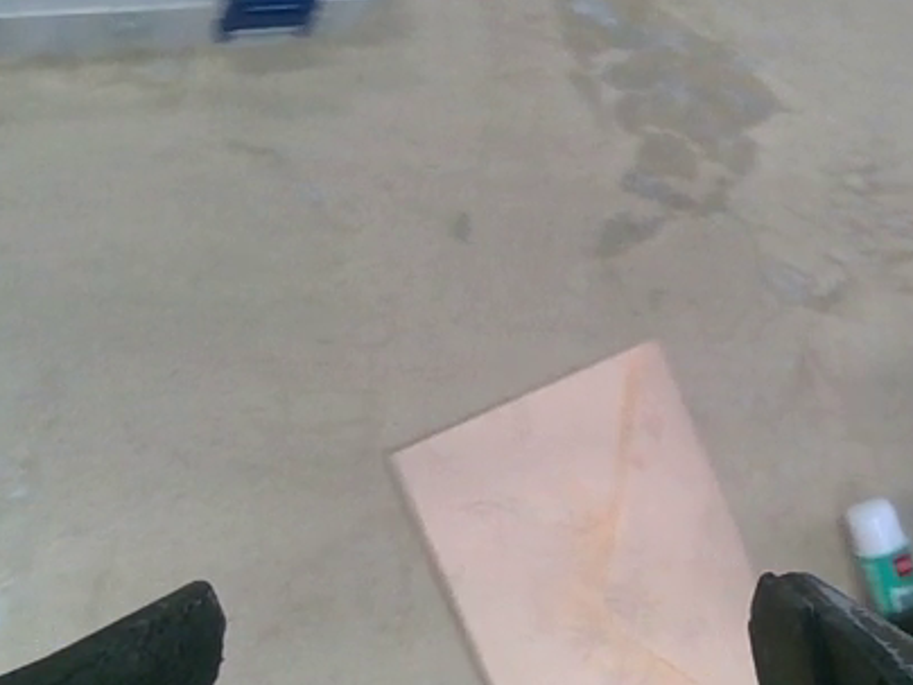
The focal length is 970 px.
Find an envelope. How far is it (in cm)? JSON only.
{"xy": [563, 491], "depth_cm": 33.5}
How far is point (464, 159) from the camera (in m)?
0.336
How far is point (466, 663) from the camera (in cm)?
31.3
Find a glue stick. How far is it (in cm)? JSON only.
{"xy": [882, 548], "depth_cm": 36.7}
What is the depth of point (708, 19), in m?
0.393
